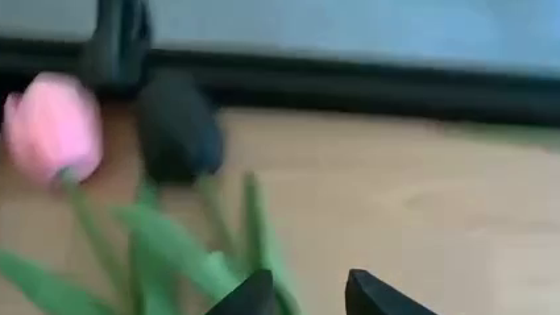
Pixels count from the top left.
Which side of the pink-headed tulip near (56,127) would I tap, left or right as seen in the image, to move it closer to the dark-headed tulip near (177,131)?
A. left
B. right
A
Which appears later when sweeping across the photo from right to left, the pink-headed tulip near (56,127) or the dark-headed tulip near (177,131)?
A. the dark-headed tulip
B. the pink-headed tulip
B
